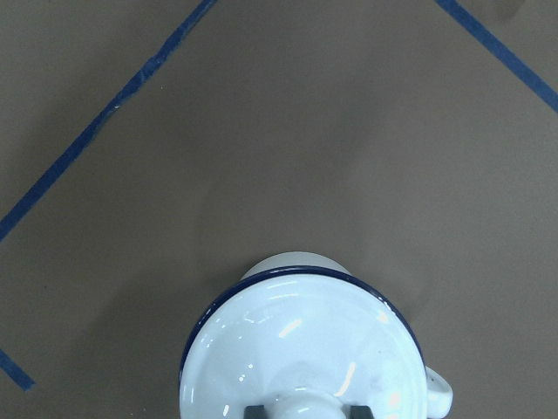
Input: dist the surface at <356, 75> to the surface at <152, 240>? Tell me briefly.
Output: Around 17.9 cm.
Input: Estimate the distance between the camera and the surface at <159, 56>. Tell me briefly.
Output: Approximately 27.9 cm.
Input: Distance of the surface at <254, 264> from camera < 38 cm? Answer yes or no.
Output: yes
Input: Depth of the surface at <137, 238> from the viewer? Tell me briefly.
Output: Approximately 28.0 cm.
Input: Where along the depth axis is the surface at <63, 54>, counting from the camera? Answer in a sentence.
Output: It's 28.2 cm away.
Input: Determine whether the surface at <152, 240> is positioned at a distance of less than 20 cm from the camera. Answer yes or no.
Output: no
